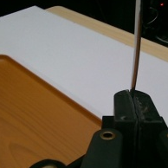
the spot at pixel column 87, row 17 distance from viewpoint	66.0 cm
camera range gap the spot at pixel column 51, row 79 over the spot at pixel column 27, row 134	9.7 cm
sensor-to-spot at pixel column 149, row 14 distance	158.0 cm
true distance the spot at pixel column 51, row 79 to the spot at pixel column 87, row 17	34.4 cm
